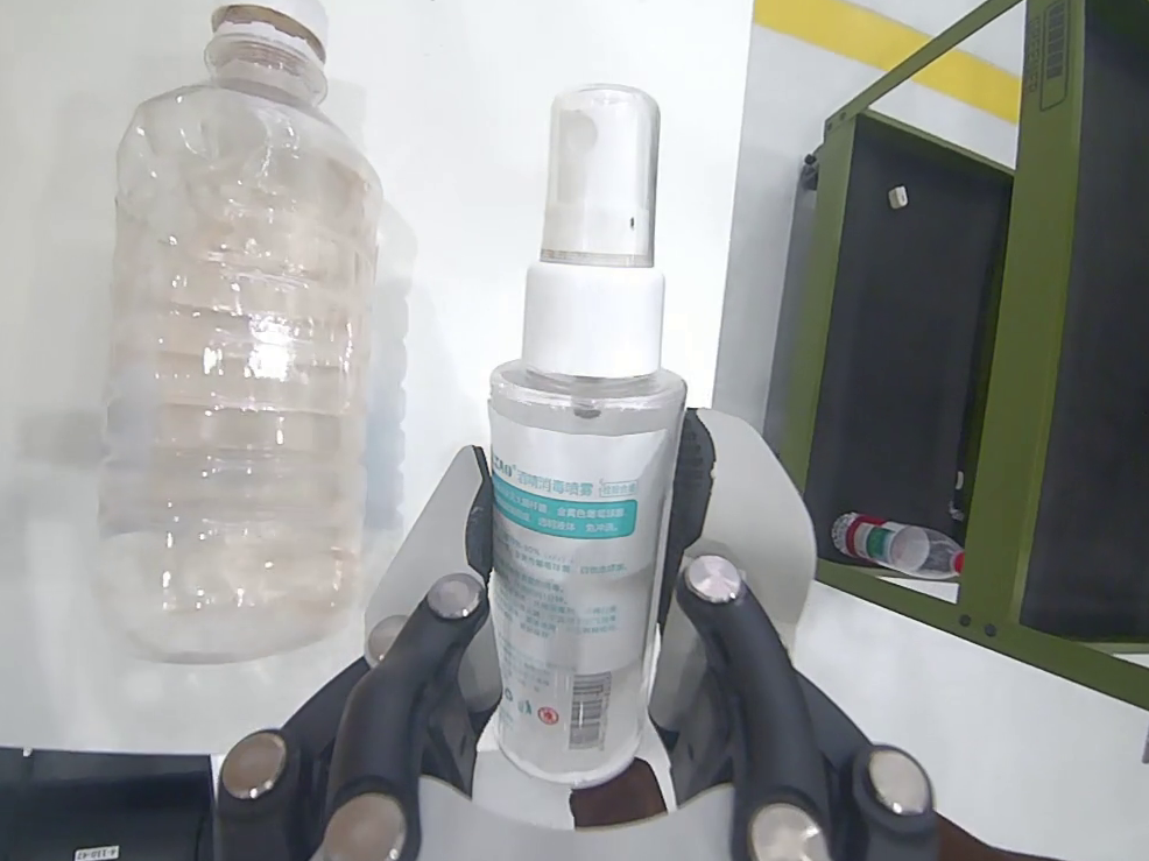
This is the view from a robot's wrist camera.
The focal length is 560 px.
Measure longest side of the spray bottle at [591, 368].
137 mm
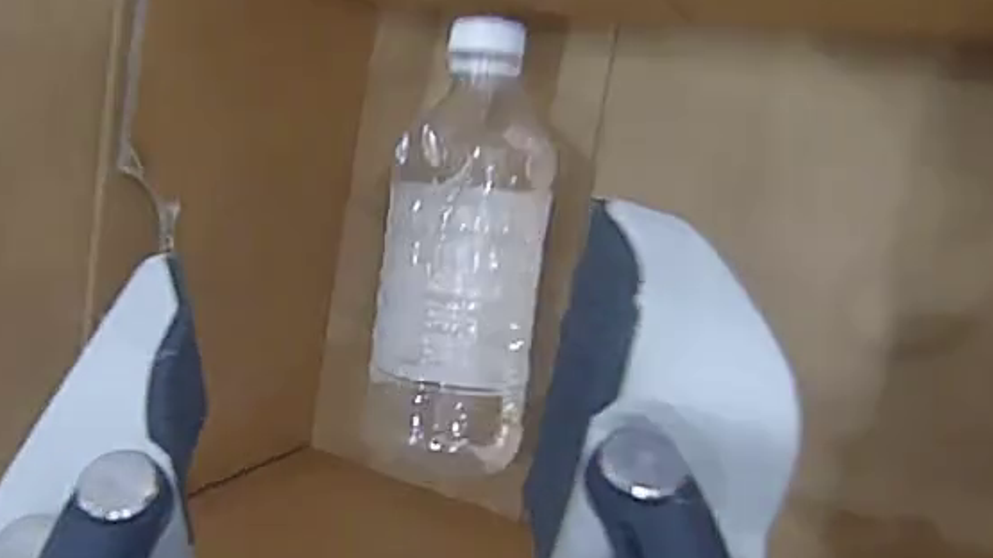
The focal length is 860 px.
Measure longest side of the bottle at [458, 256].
179 mm
